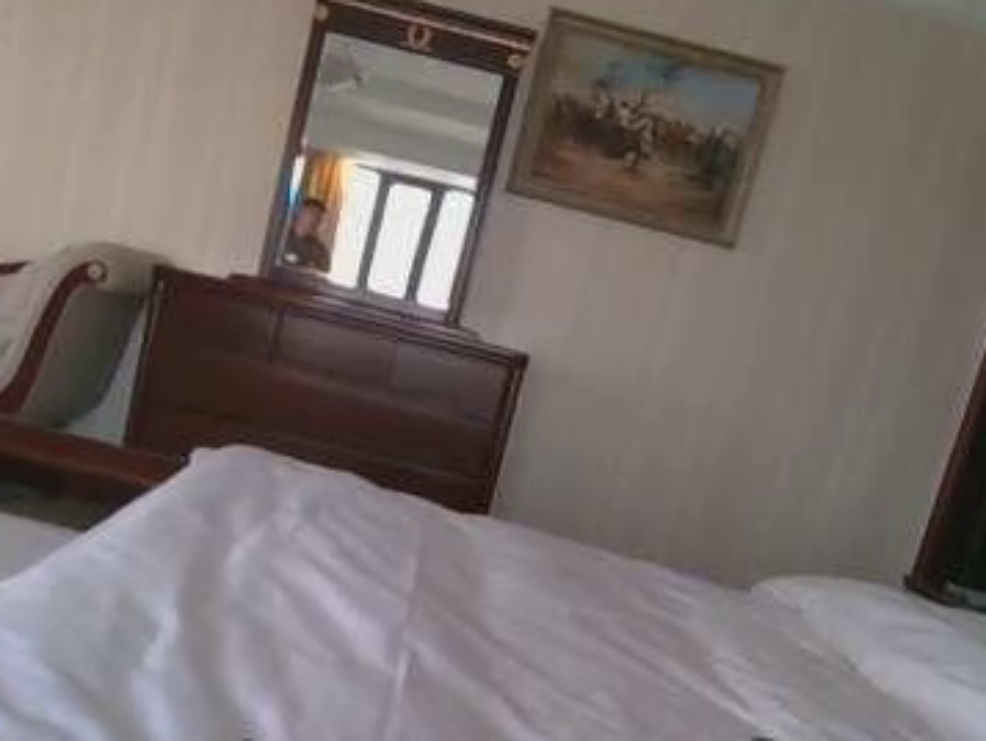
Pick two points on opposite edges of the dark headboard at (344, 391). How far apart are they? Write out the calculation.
Physical size ~ 111.9 cm
Edges: (145, 354), (509, 422)
Apparent size = sqrt((509 - 145)**2 + (422 - 354)**2) = 370 px
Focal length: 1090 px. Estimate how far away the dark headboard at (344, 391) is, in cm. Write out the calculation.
Depth = focal length * physical size / apparent size = 1090 * 111.9 / 370 = 329.7 cm
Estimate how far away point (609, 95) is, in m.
3.589
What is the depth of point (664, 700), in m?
1.086
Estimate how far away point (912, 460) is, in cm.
380.1
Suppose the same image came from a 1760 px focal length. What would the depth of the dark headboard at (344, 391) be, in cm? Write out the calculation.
Depth = focal length * physical size / apparent size = 1760 * 111.9 / 370 = 532.3 cm
